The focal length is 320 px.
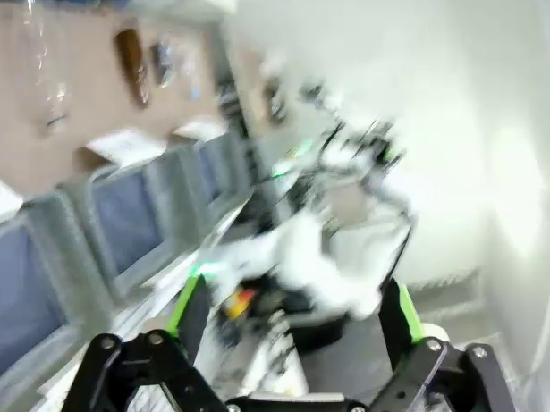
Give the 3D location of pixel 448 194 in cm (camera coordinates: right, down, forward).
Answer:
(172.2, -11.7, 290.8)

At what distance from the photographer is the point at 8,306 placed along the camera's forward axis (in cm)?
32.1

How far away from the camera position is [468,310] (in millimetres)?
2837

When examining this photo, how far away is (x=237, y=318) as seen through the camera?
3.840 ft

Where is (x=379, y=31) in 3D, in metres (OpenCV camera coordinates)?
(0.988, -1.641, 2.645)

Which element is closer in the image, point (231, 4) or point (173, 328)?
point (173, 328)

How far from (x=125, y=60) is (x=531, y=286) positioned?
275.7 cm

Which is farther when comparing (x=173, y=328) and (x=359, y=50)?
(x=359, y=50)

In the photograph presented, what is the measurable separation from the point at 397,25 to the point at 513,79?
1.305m

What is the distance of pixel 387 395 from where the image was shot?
74 mm

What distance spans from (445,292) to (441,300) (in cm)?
13.0

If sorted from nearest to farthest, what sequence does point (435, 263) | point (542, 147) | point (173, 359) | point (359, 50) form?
1. point (173, 359)
2. point (542, 147)
3. point (359, 50)
4. point (435, 263)

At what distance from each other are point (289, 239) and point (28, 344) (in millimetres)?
759

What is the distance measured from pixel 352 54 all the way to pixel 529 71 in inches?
67.56

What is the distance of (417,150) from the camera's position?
2.901m

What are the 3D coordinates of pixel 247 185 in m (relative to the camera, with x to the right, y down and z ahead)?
(-0.086, -0.064, 1.003)

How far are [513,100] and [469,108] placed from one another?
2.770ft

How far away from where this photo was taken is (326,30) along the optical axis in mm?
2802

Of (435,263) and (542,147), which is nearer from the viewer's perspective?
(542,147)

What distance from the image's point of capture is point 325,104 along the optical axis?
1.985 metres

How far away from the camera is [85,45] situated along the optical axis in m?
0.531

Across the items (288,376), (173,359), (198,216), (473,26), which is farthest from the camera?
(473,26)

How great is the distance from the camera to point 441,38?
2.456 metres
